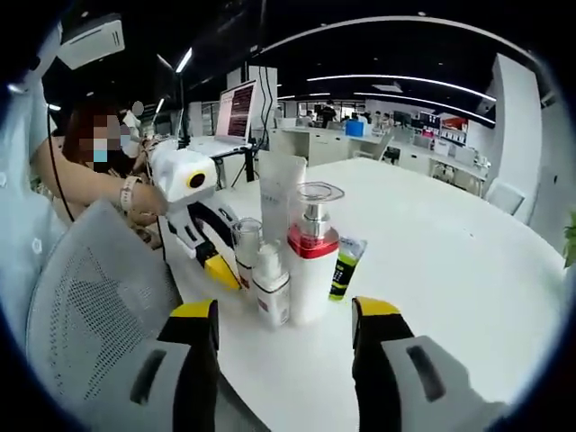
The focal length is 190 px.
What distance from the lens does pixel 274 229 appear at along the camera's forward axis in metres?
0.195

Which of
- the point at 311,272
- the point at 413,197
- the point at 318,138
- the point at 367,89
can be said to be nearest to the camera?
the point at 311,272

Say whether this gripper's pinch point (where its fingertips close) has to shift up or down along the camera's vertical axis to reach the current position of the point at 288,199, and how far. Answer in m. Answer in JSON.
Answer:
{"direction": "up", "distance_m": 0.071}

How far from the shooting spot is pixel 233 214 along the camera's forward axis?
263mm

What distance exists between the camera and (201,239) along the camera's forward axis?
0.213 m

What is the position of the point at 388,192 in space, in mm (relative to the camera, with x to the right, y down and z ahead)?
(352, -84, 584)

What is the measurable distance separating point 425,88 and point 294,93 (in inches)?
152.49

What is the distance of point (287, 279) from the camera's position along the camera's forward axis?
0.166m

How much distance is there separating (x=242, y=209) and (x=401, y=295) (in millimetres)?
404

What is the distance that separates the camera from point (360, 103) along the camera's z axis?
183.82 inches

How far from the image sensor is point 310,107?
5.015 m

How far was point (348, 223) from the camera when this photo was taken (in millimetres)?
409

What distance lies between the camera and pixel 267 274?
0.158 metres

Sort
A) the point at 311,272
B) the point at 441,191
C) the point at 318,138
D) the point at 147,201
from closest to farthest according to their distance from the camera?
the point at 311,272 < the point at 147,201 < the point at 441,191 < the point at 318,138

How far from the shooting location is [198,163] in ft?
0.656

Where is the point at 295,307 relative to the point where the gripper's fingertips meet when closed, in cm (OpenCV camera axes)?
(-0.1, 4.0, 5.6)

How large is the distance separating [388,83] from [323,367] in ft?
19.364

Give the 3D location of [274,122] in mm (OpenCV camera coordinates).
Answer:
(-249, -1943, 3598)

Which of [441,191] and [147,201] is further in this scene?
[441,191]

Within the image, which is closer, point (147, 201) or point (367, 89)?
point (147, 201)

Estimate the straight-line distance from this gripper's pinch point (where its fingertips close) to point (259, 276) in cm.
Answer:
4.9

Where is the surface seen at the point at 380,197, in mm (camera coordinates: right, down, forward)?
(294, -59, 541)

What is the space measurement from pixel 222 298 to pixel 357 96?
612.8 cm

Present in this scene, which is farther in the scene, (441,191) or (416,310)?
(441,191)

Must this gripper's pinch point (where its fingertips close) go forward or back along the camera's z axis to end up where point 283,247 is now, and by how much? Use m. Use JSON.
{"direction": "forward", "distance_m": 0.032}

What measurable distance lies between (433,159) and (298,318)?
242.4cm

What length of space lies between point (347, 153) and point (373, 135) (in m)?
0.912
